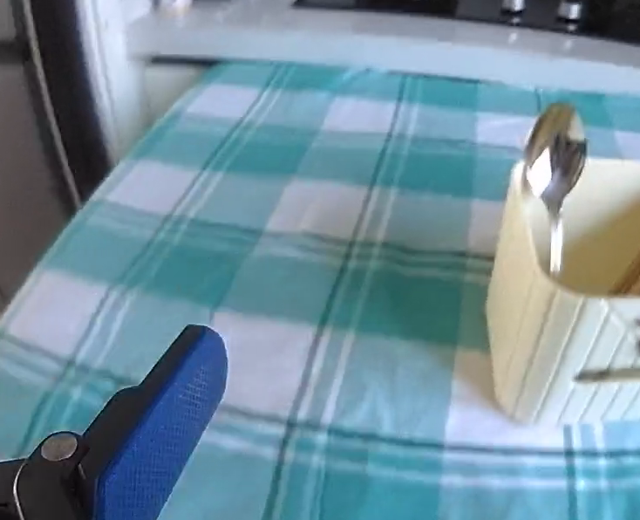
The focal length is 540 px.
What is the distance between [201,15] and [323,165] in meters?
0.39

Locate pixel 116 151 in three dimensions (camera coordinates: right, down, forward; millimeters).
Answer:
(-335, -160, 818)

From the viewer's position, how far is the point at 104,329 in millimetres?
396

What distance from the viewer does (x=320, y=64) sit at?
2.270ft

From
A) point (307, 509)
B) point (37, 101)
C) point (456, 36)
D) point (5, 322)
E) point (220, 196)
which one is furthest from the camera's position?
point (37, 101)

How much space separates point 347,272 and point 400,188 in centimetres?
12.1

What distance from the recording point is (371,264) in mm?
431

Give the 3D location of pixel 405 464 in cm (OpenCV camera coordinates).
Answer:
(4.6, 12.5, 30.8)

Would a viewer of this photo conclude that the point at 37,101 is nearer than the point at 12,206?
Yes

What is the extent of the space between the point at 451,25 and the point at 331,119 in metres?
0.25

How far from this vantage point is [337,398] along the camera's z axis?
345mm

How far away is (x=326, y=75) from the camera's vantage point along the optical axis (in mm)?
676

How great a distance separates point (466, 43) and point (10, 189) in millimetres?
911

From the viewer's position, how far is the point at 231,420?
338mm

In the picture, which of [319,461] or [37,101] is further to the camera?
[37,101]

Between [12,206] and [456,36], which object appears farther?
[12,206]

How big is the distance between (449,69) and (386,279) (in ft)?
1.20

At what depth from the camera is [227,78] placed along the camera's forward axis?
0.69 metres

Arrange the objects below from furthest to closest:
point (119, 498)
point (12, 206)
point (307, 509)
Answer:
point (12, 206) → point (307, 509) → point (119, 498)

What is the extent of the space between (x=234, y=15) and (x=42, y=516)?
780mm

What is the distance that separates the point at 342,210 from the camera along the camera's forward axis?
0.48 meters

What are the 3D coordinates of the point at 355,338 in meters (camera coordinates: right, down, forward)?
(0.024, 0.056, 0.380)

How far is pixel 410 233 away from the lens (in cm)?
45.4
